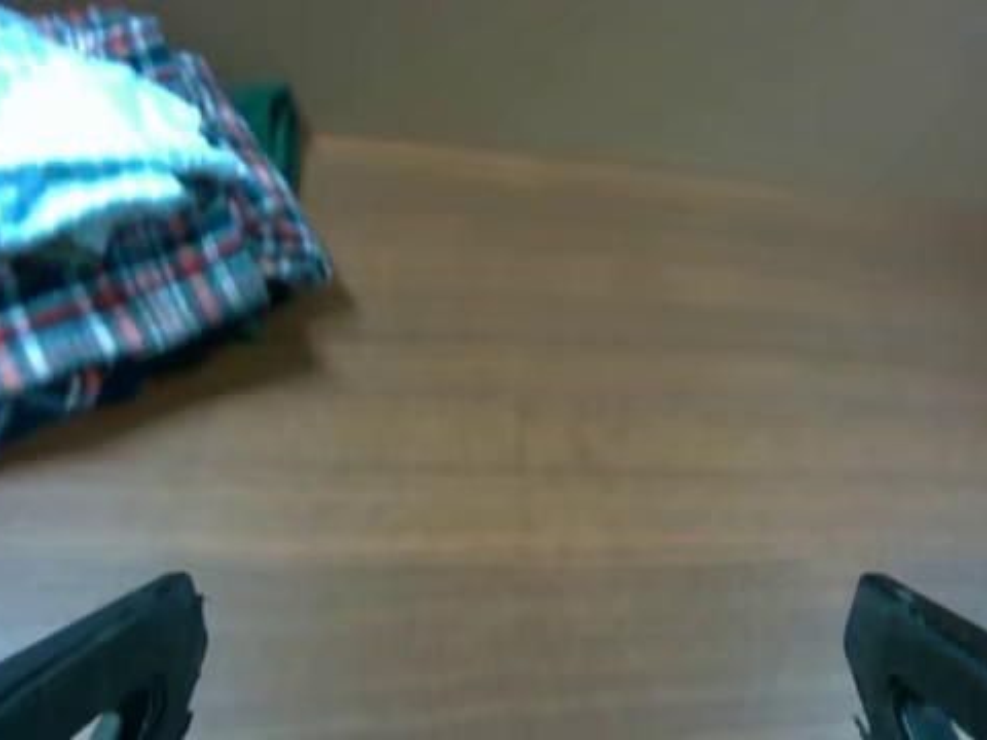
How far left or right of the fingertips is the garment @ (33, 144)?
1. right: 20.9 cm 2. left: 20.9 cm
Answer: 2
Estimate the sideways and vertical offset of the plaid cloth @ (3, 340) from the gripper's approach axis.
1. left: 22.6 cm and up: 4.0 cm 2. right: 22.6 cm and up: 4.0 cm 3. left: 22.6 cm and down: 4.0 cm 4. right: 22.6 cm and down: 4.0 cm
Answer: 3
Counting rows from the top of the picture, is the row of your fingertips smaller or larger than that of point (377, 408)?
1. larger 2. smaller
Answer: 1
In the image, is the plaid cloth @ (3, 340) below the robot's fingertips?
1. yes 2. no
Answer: 2
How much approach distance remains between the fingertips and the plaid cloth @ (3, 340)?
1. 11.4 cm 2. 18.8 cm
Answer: 2
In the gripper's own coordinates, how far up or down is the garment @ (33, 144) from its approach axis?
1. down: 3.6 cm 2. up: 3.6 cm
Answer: 2
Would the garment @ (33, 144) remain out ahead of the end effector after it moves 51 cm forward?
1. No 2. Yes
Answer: 1
